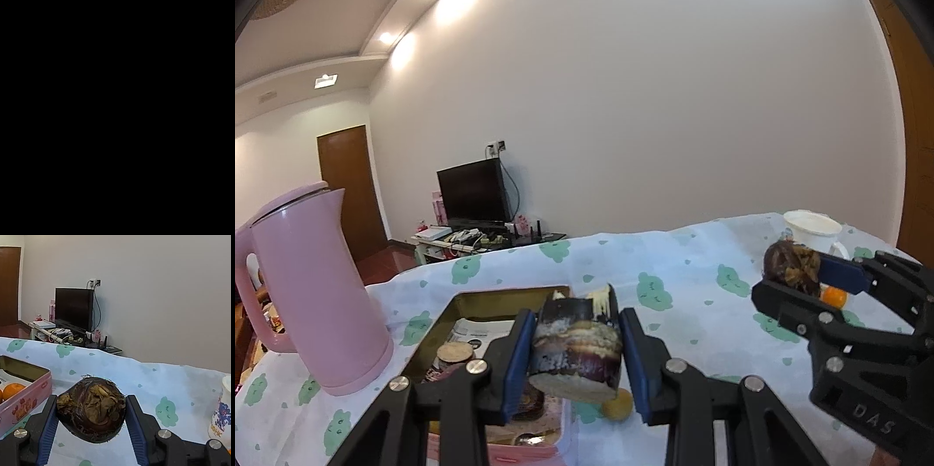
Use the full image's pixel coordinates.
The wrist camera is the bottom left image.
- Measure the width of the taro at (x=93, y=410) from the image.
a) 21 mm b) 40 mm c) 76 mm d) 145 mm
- b
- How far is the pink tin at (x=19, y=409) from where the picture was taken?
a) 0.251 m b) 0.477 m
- a
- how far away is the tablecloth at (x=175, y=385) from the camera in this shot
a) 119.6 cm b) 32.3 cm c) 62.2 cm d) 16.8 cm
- b
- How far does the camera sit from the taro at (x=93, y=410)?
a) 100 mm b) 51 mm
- a
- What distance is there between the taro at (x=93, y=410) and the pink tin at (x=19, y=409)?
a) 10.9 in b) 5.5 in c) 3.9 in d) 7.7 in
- d
